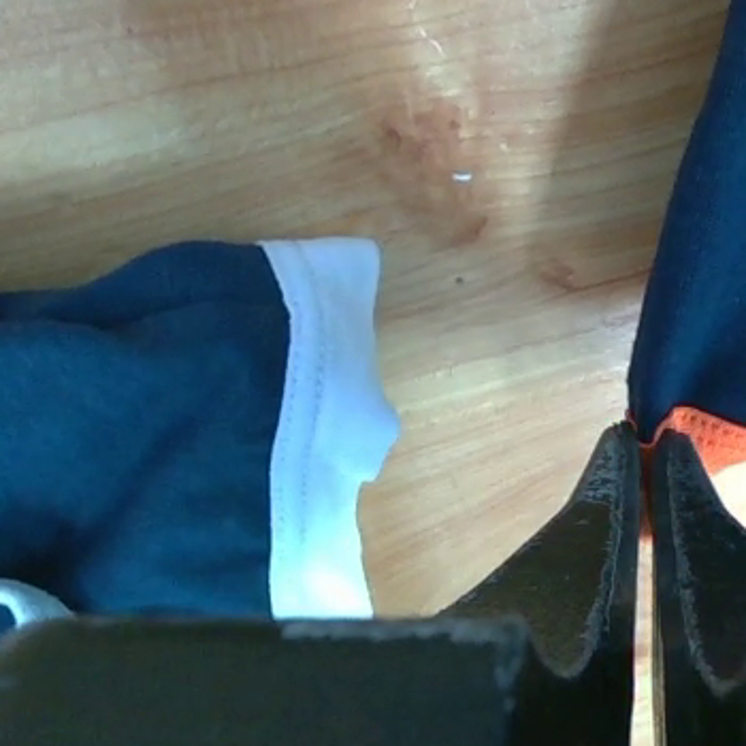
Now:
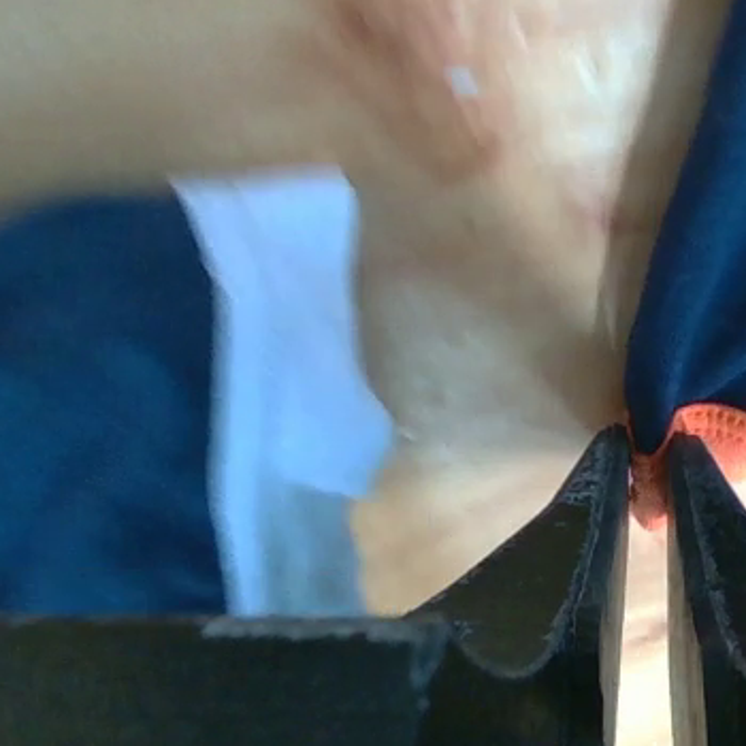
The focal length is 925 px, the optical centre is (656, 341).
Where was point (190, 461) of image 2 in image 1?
[254, 436]
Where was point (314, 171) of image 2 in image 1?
[354, 236]
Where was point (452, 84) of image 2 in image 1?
[456, 181]
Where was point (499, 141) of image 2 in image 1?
[486, 223]
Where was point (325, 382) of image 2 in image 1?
[352, 385]
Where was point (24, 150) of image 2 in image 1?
[150, 212]
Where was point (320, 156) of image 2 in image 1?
[358, 229]
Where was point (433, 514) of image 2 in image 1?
[414, 527]
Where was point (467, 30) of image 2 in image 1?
[468, 142]
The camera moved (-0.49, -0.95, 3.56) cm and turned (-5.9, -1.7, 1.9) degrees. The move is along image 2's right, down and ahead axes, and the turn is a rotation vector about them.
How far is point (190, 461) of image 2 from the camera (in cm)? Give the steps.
In image 1: (254, 436)
Lens distortion: small
With the camera's turn undone = (254, 436) rotated by (5.9, 1.7, -1.9) degrees = (290, 352)
Shift in y = 352 - 461 = -109 px
Pixels from centre = 352 - 341 = 11 px
Depth = (focal length * move down - pixels from centre * move ahead) / shift = (925 * (-0.95) - 11 * 3.56) / (-109) = (-878.75 - 39.16) / (-109) = -917.91 / (-109) = 8.4 cm
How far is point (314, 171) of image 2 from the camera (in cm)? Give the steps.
In image 1: (354, 236)
Lens distortion: small
With the camera's turn undone = (354, 236) rotated by (5.9, 1.7, -1.9) degrees = (374, 149)
Shift in x = 374 - 314 = 60 px
Pixels from centre = 374 - 656 = -282 px
Depth = (focal length * move right - pixels from centre * move ahead) / shift = (925 * (-0.49) - (-282) * 3.56) / 60 = (-453.25 - (-1003.92)) / 60 = 550.67 / 60 = 9.2 cm
